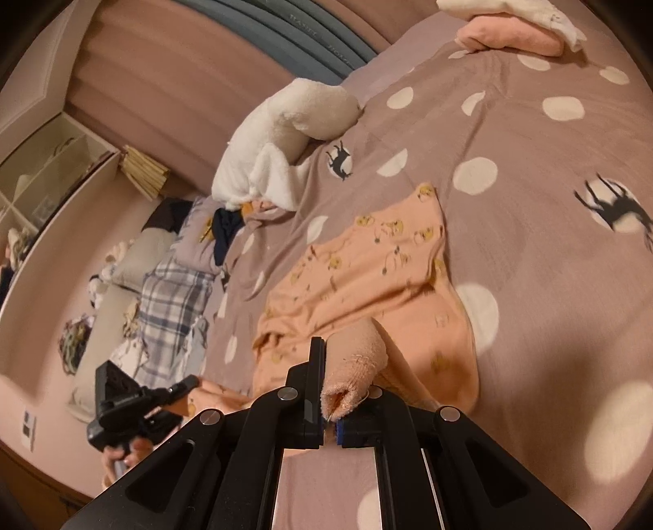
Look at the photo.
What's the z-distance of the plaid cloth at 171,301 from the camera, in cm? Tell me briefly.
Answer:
The estimated depth of the plaid cloth at 171,301 from the camera is 81.9 cm.
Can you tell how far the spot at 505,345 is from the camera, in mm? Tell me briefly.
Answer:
Seen from the camera, the spot at 505,345 lies at a depth of 147 mm.
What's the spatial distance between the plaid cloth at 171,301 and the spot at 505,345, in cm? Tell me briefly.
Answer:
The straight-line distance between the plaid cloth at 171,301 and the spot at 505,345 is 98.1 cm.
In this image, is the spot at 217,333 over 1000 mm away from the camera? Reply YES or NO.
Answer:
NO
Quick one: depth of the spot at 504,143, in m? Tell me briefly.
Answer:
The estimated depth of the spot at 504,143 from the camera is 0.218 m.
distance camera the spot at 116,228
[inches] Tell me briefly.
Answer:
In camera coordinates, the spot at 116,228 has a depth of 44.3 in.
